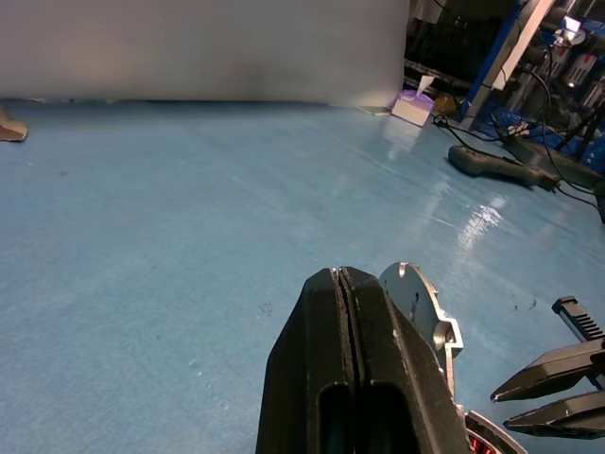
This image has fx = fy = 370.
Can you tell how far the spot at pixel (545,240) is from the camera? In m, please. around 0.487 meters
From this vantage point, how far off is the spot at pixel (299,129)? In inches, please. around 21.4 inches
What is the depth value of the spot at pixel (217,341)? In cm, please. around 21.2 centimeters
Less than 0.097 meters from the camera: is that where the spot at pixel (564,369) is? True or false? false
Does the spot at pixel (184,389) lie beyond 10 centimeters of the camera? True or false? true
